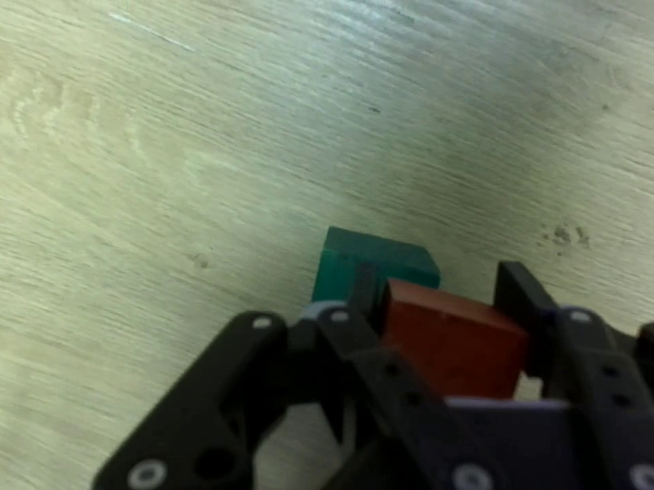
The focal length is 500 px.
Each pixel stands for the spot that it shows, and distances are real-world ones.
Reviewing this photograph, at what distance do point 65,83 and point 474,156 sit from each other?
0.201 metres

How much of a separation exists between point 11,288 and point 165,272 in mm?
83

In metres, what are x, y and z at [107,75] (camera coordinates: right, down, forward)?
(-0.105, -0.082, 0.243)

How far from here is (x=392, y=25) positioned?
0.755 feet

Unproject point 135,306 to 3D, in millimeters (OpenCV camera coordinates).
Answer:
(-100, 32, 263)

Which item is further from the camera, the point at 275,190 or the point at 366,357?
the point at 275,190

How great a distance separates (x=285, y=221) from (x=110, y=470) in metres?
0.178

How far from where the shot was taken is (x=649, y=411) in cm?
8.4

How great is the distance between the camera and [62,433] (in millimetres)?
280

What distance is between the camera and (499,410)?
0.310ft

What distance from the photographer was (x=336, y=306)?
13.0 centimetres

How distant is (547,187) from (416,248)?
0.231 feet

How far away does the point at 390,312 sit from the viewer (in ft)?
0.455

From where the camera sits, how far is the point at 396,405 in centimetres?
8.7

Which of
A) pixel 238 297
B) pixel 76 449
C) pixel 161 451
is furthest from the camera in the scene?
pixel 76 449

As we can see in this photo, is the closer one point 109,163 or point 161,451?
point 161,451

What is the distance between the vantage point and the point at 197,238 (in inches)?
10.00

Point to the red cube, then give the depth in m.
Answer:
[452,341], 0.139 m
